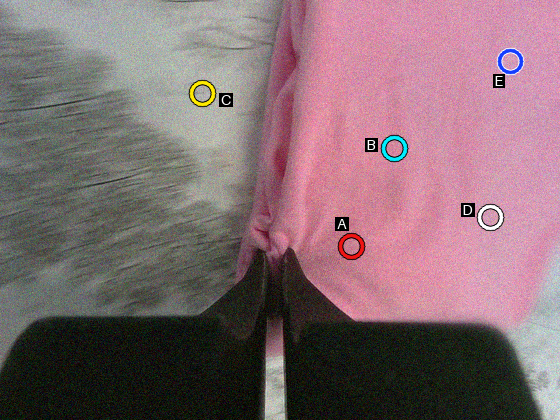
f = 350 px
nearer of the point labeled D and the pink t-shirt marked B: the pink t-shirt marked B
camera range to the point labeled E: 201 millimeters
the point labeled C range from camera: 132 millimeters
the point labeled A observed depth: 169 millimeters
